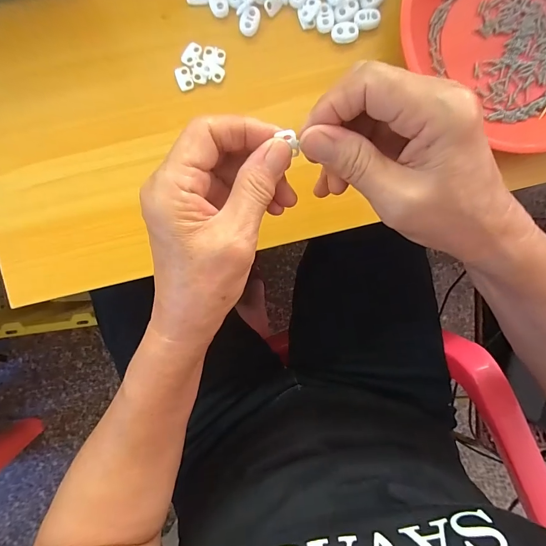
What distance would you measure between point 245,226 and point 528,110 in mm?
283

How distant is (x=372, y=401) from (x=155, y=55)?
1.320 ft

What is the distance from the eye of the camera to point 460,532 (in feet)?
0.62

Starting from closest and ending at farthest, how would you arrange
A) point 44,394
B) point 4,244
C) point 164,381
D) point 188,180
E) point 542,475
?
1. point 188,180
2. point 164,381
3. point 4,244
4. point 542,475
5. point 44,394

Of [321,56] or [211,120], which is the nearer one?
[211,120]

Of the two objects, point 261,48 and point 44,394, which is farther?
point 44,394

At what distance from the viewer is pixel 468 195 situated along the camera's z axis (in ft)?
0.52

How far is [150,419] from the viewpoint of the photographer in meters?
0.21

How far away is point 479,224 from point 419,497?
208mm

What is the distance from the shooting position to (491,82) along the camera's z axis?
0.28m

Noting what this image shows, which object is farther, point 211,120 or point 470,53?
point 470,53

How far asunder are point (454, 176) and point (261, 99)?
0.19m

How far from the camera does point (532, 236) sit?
17.8 centimetres

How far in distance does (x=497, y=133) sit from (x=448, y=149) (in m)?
0.18

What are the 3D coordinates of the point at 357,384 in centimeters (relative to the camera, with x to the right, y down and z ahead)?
(10.2, 13.4, 38.4)

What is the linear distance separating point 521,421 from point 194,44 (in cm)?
47.6

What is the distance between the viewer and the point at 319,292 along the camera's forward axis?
433 mm

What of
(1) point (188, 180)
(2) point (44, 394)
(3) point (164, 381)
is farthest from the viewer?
(2) point (44, 394)

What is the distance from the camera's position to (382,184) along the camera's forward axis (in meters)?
0.17

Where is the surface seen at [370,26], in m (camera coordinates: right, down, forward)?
(0.082, -0.208, 0.273)

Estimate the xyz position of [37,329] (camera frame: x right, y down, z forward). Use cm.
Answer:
(-41.8, 10.0, 56.0)

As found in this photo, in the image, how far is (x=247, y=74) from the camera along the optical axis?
0.27 metres

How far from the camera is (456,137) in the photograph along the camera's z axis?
0.15 meters
